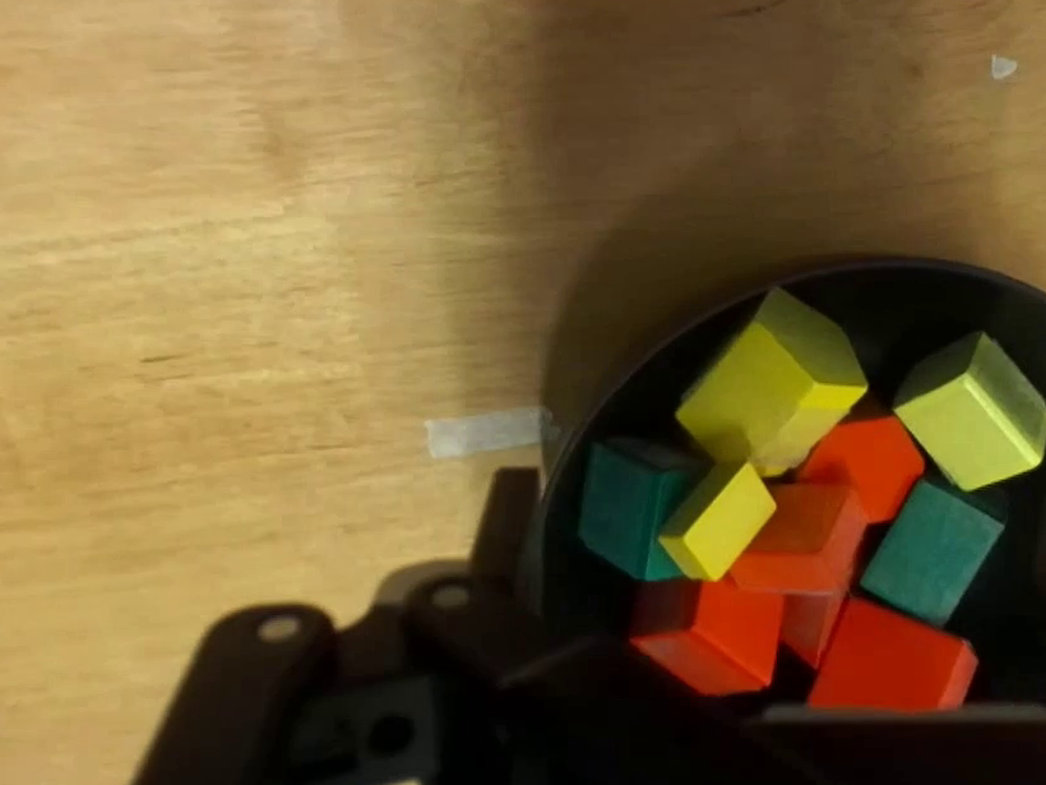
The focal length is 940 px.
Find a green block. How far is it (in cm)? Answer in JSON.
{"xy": [943, 534], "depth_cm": 27.9}
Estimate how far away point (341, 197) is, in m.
0.263
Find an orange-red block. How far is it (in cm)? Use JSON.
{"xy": [796, 559], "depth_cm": 26.3}
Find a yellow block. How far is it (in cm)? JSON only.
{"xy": [716, 521], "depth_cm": 25.1}
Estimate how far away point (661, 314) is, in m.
0.286
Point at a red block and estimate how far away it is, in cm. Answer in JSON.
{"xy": [898, 668], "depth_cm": 28.3}
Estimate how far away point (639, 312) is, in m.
0.285
